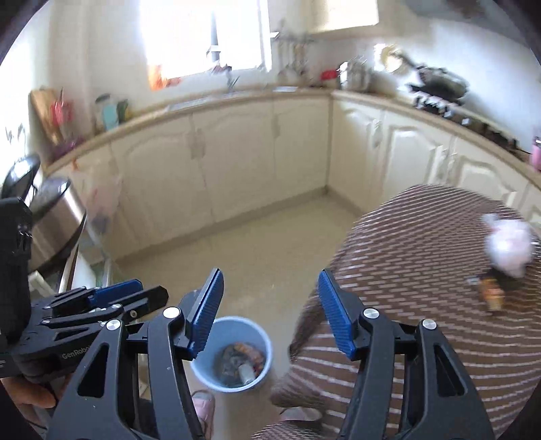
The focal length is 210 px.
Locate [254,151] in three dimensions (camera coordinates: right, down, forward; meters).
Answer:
(-0.083, -0.380, 1.099)

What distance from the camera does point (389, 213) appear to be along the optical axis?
0.24 meters

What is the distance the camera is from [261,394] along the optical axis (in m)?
0.57

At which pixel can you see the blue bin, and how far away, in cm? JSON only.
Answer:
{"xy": [233, 355], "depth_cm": 64.7}

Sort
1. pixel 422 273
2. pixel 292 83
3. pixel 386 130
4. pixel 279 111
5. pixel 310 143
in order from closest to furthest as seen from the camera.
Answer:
pixel 422 273 → pixel 386 130 → pixel 279 111 → pixel 310 143 → pixel 292 83

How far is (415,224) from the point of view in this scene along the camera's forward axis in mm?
217

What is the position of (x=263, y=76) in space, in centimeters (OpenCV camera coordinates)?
(-4.5, -113.5, 136.4)

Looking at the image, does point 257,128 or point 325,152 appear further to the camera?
point 325,152

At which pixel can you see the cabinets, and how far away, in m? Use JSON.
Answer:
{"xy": [237, 162], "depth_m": 1.092}

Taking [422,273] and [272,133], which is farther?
[272,133]

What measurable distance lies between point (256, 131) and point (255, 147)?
8.9cm

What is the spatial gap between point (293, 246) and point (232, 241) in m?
0.36

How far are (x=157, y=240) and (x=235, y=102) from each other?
880 mm

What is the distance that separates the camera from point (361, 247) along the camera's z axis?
20.2 cm

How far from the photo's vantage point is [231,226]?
4.303 feet

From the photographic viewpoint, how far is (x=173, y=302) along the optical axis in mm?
901

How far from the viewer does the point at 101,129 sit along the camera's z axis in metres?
0.88

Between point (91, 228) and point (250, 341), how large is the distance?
73.7cm

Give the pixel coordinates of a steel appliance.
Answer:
(57, 223)

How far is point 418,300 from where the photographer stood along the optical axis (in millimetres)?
137
